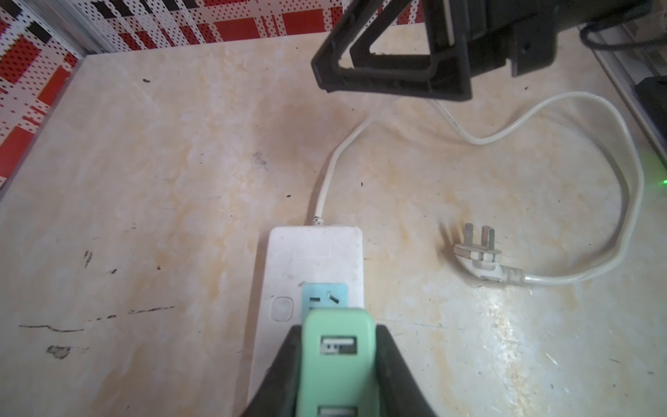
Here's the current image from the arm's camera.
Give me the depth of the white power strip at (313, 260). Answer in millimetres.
184
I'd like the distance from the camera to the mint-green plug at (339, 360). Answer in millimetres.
74
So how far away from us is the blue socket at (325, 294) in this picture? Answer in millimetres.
173
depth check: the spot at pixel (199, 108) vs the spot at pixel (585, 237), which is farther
spot at pixel (199, 108)
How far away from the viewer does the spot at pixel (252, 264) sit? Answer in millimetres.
217
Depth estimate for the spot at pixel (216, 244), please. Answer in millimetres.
227
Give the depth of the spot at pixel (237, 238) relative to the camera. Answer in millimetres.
228
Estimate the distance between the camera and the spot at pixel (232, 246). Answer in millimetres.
225
